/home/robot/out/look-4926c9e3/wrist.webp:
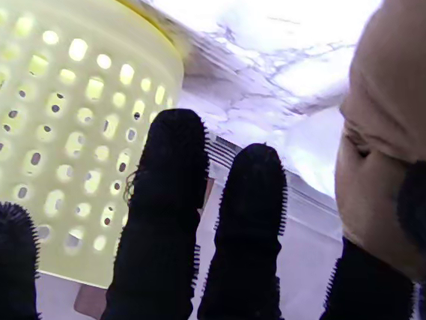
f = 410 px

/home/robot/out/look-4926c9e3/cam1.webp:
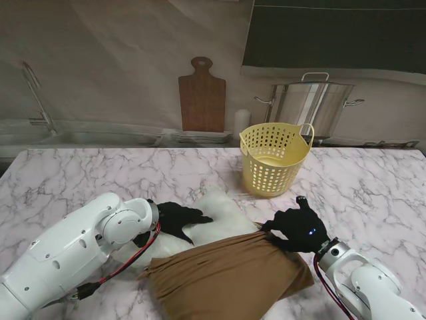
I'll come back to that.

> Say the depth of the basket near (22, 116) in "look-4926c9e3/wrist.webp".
22.8 cm.
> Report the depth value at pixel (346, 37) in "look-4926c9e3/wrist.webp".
21.9 cm.
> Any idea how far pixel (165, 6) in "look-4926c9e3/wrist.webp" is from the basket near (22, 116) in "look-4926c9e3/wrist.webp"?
10.8 cm.
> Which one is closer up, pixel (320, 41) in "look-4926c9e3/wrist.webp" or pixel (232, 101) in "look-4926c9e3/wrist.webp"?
Pixel (320, 41) in "look-4926c9e3/wrist.webp".
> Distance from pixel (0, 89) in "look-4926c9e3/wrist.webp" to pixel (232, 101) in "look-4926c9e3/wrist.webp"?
23.0 cm.
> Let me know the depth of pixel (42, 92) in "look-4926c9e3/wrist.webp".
23.3 cm.
